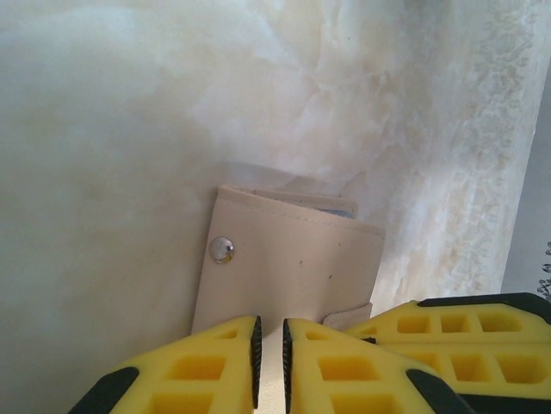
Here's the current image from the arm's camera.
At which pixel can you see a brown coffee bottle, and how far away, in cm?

Not in view.

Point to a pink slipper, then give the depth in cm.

Not in frame.

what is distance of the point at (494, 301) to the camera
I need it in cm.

11

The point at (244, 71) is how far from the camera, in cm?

9

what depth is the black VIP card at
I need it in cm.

Black VIP card not visible.

